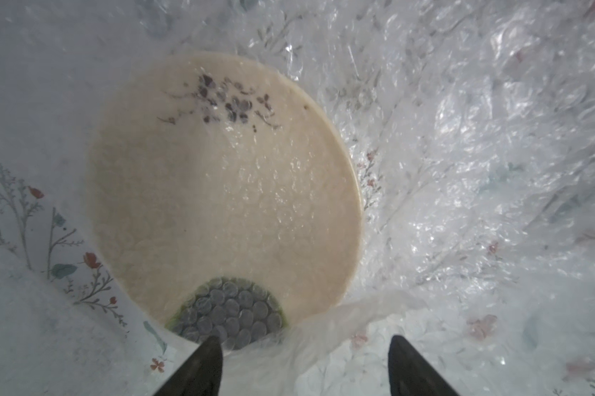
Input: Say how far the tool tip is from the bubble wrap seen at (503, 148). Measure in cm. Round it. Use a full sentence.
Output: The bubble wrap seen at (503, 148) is located 12 centimetres from the end effector's fingertips.
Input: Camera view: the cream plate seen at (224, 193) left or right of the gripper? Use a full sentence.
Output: In the photo, the cream plate seen at (224, 193) is found to the left of the gripper.
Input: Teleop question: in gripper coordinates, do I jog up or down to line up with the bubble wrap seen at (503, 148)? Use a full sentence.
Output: For pointing at the bubble wrap seen at (503, 148), the required vertical shift in the gripper frame is up.
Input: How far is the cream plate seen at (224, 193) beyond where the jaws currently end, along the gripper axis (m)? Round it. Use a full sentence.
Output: The cream plate seen at (224, 193) lies ahead of the gripper tips, along the gripper axis, by 0.07 metres.
